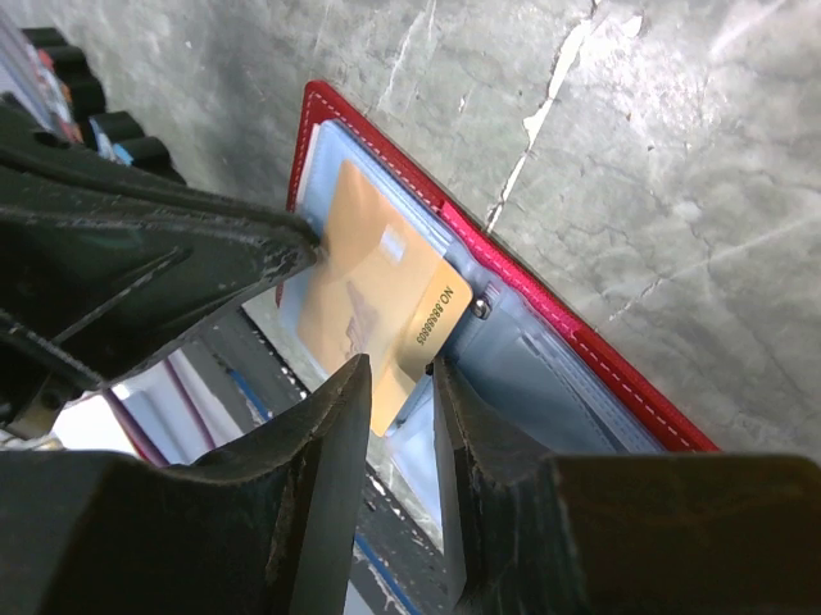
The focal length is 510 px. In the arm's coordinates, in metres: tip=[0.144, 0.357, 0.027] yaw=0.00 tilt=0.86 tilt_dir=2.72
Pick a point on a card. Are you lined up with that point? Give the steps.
Card: pixel (386, 300)
Going straight down, the gripper lands at: (406, 365)
Offset right in the picture ~ -0.010 m
Offset up in the picture ~ 0.017 m
Picture right, in the arm's axes = (cos(yaw), sin(yaw)) = (cos(0.00), sin(0.00)) = (1.000, 0.000)
Picture up, in the arm's axes = (-sin(yaw), cos(yaw)) = (0.000, 1.000)
Move = offset right * picture right + offset up * picture up = -0.010 * (1.000, 0.000) + 0.017 * (0.000, 1.000) = (-0.010, 0.017) m
Target = tip + move = (0.144, 0.357) + (-0.010, 0.017) = (0.134, 0.374) m
Length of the move = sqrt((-0.010)**2 + 0.017**2) = 0.01972 m
Lined up (within 0.02 m)? 0.01972 < 0.02, so yes
